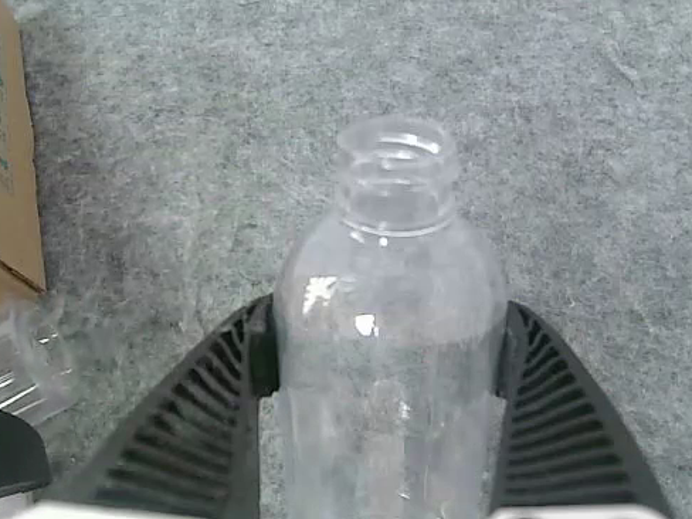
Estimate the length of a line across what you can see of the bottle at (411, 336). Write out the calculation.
Real size ~ 4.3 cm
Opposite edges: (278, 336), (499, 336)
Size in pixels = 499 - 278 = 221 px
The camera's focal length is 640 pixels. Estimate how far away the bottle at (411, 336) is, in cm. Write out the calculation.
Depth = focal length * real size / size in pixels = 640 * 4.3 / 221 = 12.5 cm
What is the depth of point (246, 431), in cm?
9.9
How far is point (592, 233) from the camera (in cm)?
24.4
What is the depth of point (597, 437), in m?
0.092
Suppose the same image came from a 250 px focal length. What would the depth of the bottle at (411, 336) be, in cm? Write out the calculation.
Depth = focal length * real size / size in pixels = 250 * 4.3 / 221 = 4.9 cm
